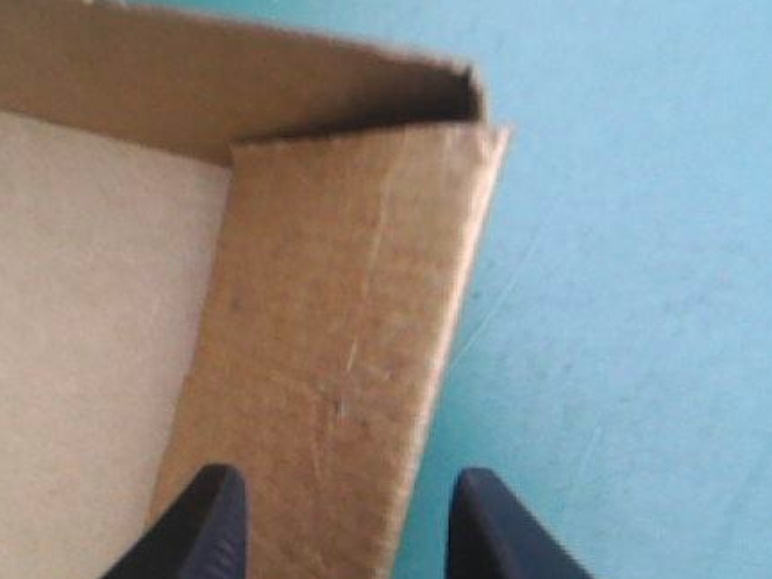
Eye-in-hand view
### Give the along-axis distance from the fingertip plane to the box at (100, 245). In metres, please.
about 0.135 metres

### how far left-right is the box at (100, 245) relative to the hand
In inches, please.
left: 2.7 inches

